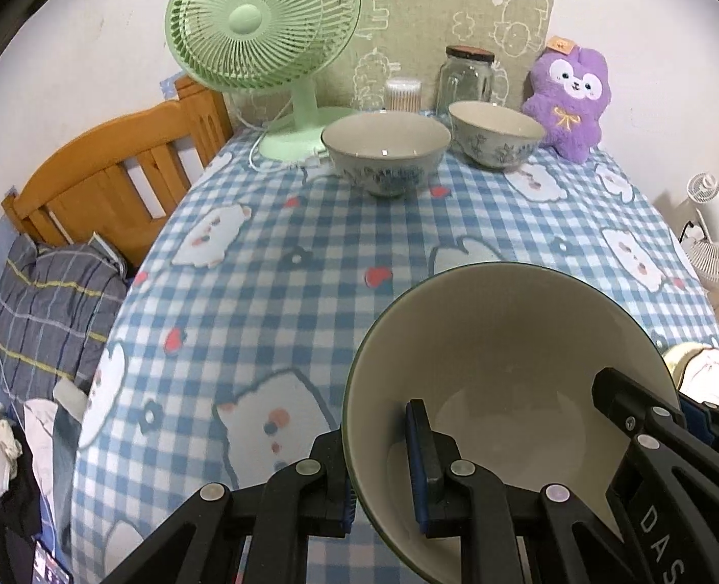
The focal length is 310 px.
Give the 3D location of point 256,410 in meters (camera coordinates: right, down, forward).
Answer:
(-0.071, 0.079, 0.195)

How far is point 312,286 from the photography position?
25.6 cm

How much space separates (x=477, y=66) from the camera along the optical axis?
0.337m

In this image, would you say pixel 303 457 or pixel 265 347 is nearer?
pixel 303 457

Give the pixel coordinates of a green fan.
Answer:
[261,25]

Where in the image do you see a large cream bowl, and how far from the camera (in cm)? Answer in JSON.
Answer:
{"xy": [506, 357], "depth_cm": 13.2}

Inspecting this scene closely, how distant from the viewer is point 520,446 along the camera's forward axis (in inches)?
4.61

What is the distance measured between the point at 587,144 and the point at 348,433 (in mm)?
539

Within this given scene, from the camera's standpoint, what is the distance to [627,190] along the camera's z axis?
1.102 feet

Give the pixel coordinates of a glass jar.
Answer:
(468, 79)

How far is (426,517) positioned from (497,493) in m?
0.018

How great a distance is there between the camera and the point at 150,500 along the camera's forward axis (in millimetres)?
152

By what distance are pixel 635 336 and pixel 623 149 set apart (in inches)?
26.26

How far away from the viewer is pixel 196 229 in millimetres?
320

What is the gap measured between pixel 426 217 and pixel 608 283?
197 mm

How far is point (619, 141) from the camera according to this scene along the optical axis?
0.436m

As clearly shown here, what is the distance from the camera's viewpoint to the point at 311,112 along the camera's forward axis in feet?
1.305

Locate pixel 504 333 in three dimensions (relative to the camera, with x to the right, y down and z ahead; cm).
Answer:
(6.5, 1.8, 12.9)

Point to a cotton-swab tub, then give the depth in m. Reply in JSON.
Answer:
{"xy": [403, 94], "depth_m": 0.402}

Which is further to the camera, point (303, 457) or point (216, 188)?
point (216, 188)

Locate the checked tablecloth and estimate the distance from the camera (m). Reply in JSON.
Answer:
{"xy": [296, 296], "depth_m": 0.251}

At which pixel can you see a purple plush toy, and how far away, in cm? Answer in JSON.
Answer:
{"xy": [570, 102], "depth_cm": 33.1}

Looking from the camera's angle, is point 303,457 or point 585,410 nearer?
point 585,410
